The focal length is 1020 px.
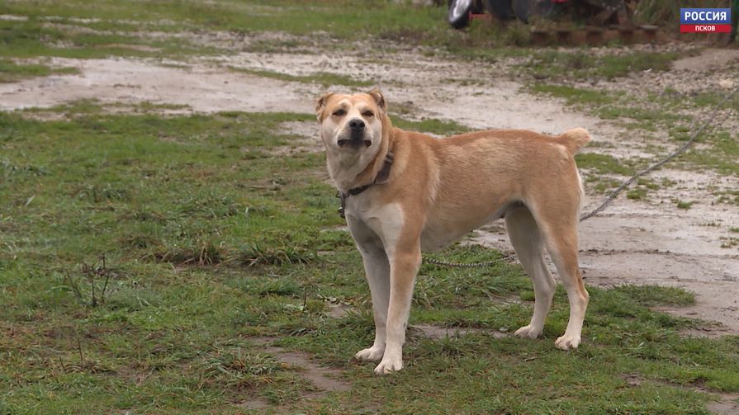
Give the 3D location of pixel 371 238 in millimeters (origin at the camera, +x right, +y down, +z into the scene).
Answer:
(10, 181, 5863)

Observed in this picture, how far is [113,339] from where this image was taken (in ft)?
19.8

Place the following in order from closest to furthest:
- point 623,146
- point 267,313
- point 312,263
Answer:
point 267,313 < point 312,263 < point 623,146

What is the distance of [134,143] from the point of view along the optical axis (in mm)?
12219

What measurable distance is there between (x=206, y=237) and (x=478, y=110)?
7607 mm

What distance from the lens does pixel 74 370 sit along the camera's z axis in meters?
5.49

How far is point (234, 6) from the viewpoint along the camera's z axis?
2984 cm

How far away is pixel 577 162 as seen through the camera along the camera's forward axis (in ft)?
38.6

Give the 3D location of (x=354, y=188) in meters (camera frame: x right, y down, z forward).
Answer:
(-0.08, -0.11, 5.68)

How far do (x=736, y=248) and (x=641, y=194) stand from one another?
195 centimetres

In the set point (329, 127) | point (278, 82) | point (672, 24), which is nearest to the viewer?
point (329, 127)

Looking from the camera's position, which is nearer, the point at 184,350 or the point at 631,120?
the point at 184,350

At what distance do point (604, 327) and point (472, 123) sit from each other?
8.03m

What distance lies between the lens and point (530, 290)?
23.9 feet

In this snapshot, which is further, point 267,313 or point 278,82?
point 278,82

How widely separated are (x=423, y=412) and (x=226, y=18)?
22336 mm

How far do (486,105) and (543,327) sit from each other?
9.64 metres

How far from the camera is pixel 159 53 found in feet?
65.2

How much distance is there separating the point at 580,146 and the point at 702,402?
182 cm

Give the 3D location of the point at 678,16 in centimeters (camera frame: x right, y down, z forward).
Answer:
(642, -398, 2111)

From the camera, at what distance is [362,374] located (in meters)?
5.60

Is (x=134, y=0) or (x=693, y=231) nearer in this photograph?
(x=693, y=231)

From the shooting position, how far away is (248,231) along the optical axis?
344 inches
